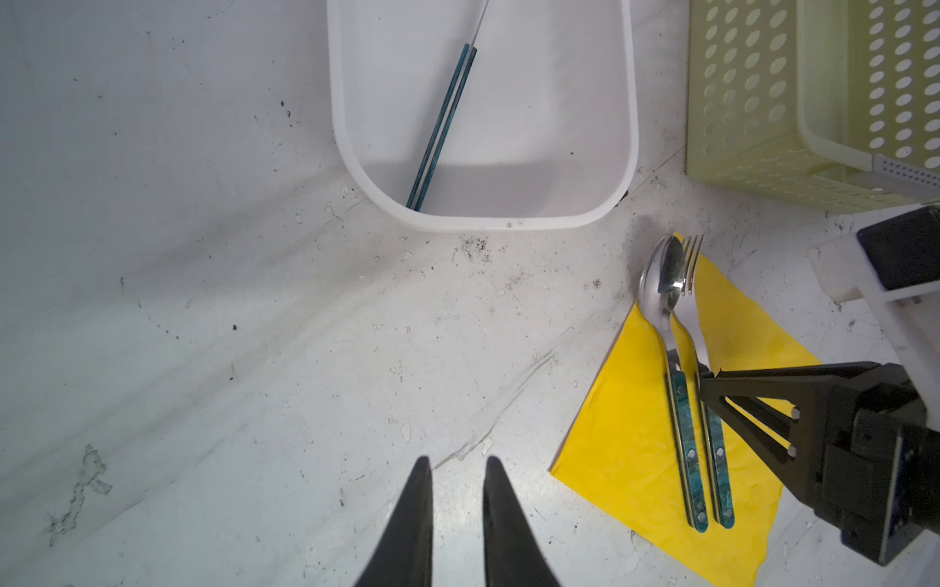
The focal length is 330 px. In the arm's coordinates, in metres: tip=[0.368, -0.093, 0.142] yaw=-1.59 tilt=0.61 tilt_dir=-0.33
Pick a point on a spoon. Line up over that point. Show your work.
Spoon: pixel (664, 274)
Spot straight below the gripper: (418, 395)
Offset right in the image: about 0.174 m
Offset up in the image: about 0.076 m
Image right, in the arm's axes = (cos(yaw), sin(yaw)) = (cos(-1.59), sin(-1.59)) = (-0.019, -1.000)
Image up, in the arm's axes = (-sin(yaw), cos(yaw)) = (1.000, -0.019)
Move = offset right * image right + offset up * image up = 0.174 * (-0.019, -1.000) + 0.076 * (1.000, -0.019) = (0.073, -0.175) m
Goal = tip + move = (0.368, -0.093) + (0.073, -0.175) = (0.441, -0.268) m
Distance to move = sqrt(0.073^2 + (-0.175)^2) = 0.190 m
Lined up to begin with (within 0.02 m)? 0.190 >= 0.02, so no
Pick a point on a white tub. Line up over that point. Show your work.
White tub: pixel (536, 166)
Spot straight below the gripper: (418, 395)
Offset right in the image: about 0.083 m
Offset up in the image: about 0.151 m
Image right, in the arm's axes = (cos(yaw), sin(yaw)) = (cos(-1.59), sin(-1.59)) = (-0.019, -1.000)
Image up, in the arm's axes = (-sin(yaw), cos(yaw)) = (1.000, -0.019)
Move = offset right * image right + offset up * image up = 0.083 * (-0.019, -1.000) + 0.151 * (1.000, -0.019) = (0.149, -0.086) m
Goal = tip + move = (0.368, -0.093) + (0.149, -0.086) = (0.517, -0.179) m
Distance to move = sqrt(0.149^2 + (-0.086)^2) = 0.172 m
Lined up to begin with (within 0.02 m)? 0.172 >= 0.02, so no
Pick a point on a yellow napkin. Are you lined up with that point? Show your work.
Yellow napkin: pixel (615, 463)
Spot straight below the gripper: (418, 395)
Offset right in the image: about 0.145 m
Offset up in the image: about -0.053 m
Image right, in the arm's axes = (cos(yaw), sin(yaw)) = (cos(-1.59), sin(-1.59)) = (-0.019, -1.000)
Image up, in the arm's axes = (-sin(yaw), cos(yaw)) = (1.000, -0.019)
Move = offset right * image right + offset up * image up = 0.145 * (-0.019, -1.000) + (-0.053) * (1.000, -0.019) = (-0.056, -0.144) m
Goal = tip + move = (0.368, -0.093) + (-0.056, -0.144) = (0.312, -0.237) m
Distance to move = sqrt((-0.056)^2 + (-0.144)^2) = 0.155 m
Lined up (within 0.02 m)? 0.155 >= 0.02, so no
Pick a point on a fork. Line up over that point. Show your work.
Fork: pixel (687, 308)
Spot straight below the gripper: (418, 395)
Offset right in the image: about 0.213 m
Offset up in the image: about 0.054 m
Image right, in the arm's axes = (cos(yaw), sin(yaw)) = (cos(-1.59), sin(-1.59)) = (-0.019, -1.000)
Image up, in the arm's axes = (-sin(yaw), cos(yaw)) = (1.000, -0.019)
Move = offset right * image right + offset up * image up = 0.213 * (-0.019, -1.000) + 0.054 * (1.000, -0.019) = (0.050, -0.214) m
Goal = tip + move = (0.368, -0.093) + (0.050, -0.214) = (0.418, -0.307) m
Distance to move = sqrt(0.050^2 + (-0.214)^2) = 0.220 m
Lined up to begin with (within 0.02 m)? 0.220 >= 0.02, so no
